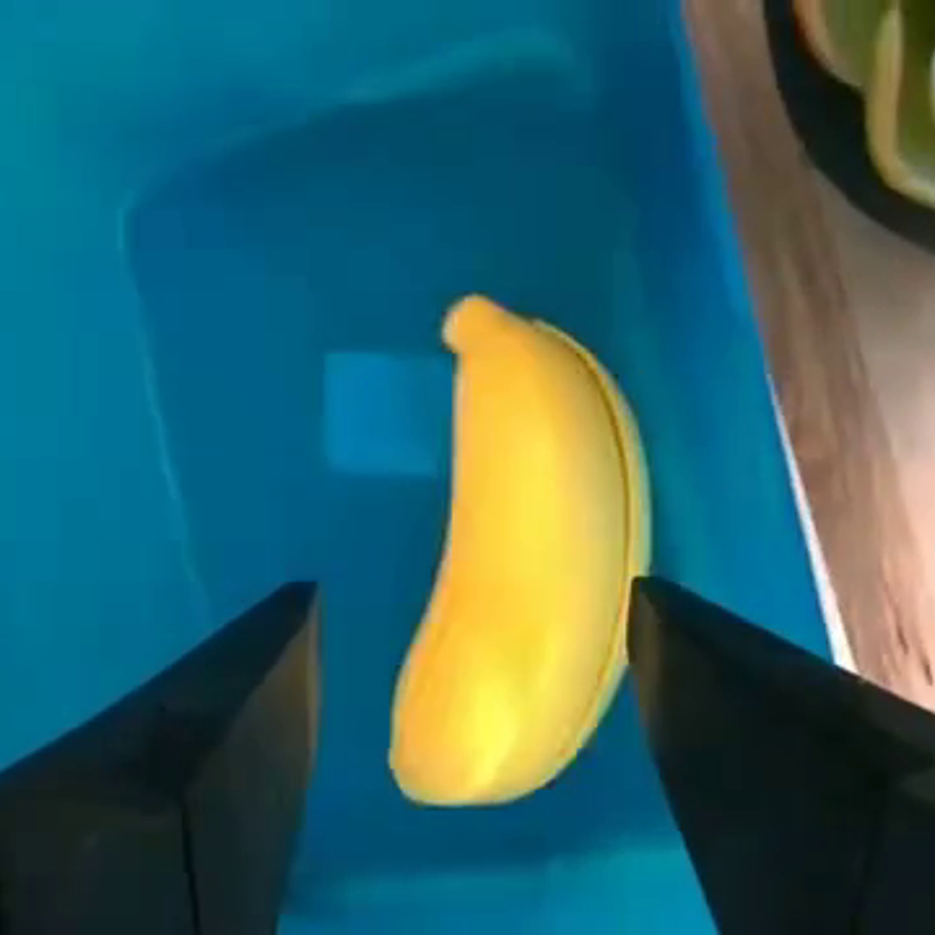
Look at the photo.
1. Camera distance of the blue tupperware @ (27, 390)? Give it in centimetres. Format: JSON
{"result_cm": 15.7}
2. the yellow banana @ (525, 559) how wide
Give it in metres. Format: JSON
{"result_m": 0.036}
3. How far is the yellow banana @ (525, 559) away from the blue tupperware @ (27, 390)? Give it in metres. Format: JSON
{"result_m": 0.097}
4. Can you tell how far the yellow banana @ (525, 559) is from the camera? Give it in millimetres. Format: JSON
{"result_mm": 140}
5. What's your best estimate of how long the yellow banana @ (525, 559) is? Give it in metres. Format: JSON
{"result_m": 0.085}
